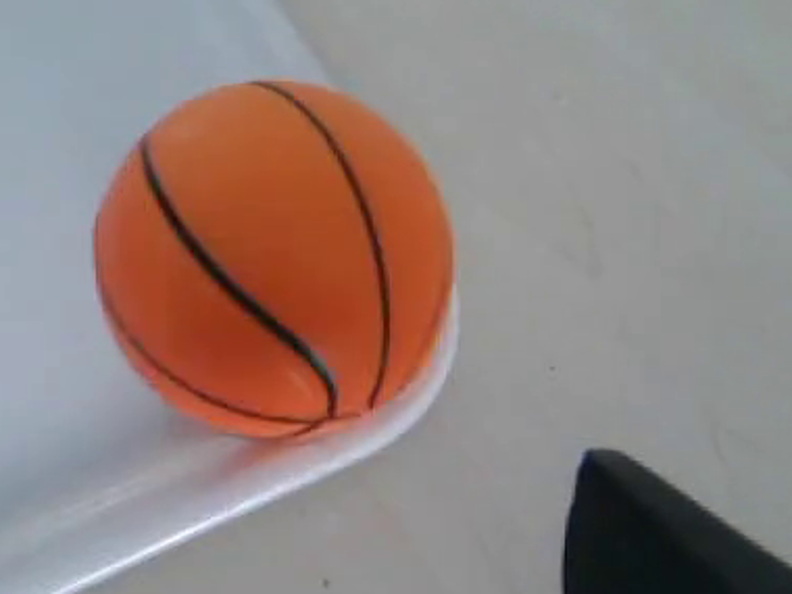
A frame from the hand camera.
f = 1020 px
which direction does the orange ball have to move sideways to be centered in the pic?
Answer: right
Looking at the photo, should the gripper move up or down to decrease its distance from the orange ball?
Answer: up
